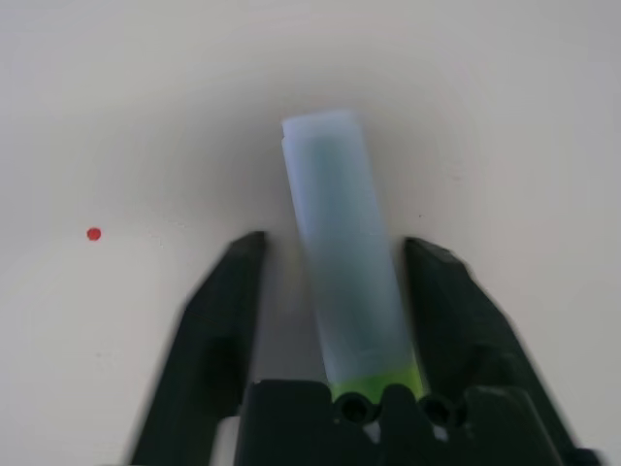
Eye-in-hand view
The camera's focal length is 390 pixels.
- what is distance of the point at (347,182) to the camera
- 11.3 centimeters
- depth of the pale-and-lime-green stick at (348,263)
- 10.4 centimeters
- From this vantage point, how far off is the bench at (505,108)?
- 11.8 centimeters
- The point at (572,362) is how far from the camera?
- 10.9 centimeters
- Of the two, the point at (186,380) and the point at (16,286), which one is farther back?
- the point at (16,286)
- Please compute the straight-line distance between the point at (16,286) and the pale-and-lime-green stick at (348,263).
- 9.9 centimeters
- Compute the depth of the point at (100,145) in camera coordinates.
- 11.7 centimeters
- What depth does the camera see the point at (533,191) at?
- 11.5 centimeters
